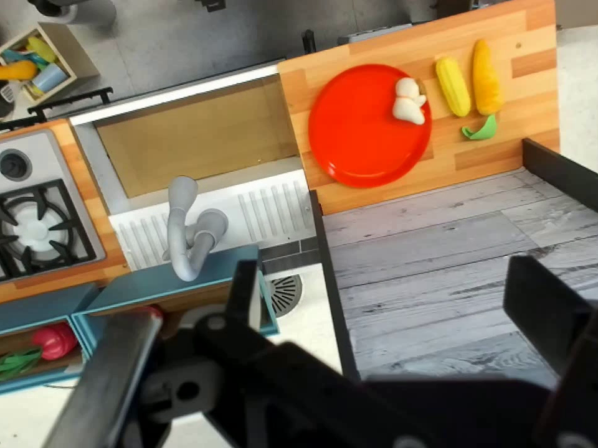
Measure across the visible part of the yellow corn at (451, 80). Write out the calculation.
Physical size ≈ 8.7 cm
Opposite edges: (443, 56), (464, 116)
Size in pixels = √((464 − 443)² + (116 − 56)²) = 64 px
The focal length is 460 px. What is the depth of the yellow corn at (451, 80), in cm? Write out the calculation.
Distance = focal length × physical size / size in pixels = 460 × 8.7 / 64 = 62.5 cm
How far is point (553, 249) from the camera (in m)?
0.492
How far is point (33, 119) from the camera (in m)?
0.738
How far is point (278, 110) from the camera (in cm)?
76.7
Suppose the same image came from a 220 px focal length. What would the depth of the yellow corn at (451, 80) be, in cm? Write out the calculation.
Distance = focal length × physical size / size in pixels = 220 × 8.7 / 64 = 29.9 cm
